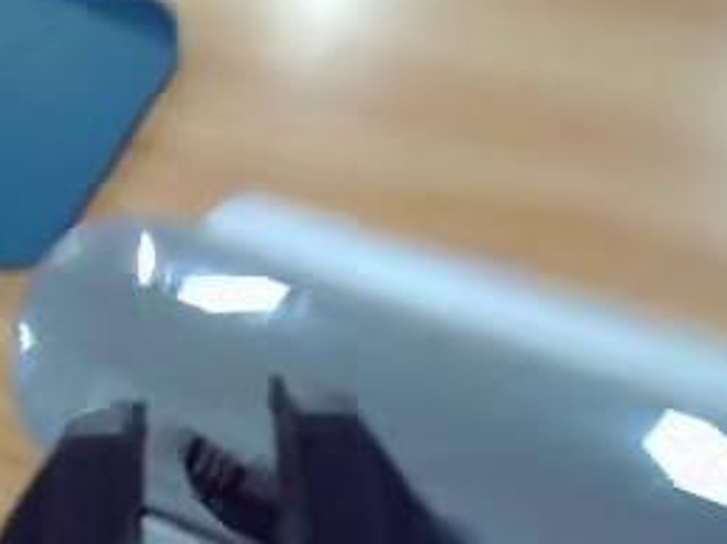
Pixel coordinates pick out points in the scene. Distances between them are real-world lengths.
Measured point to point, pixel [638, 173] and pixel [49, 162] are 27.7 centimetres apart.
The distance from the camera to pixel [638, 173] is 41.9 centimetres.
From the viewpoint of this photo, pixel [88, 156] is 42.3 centimetres away.
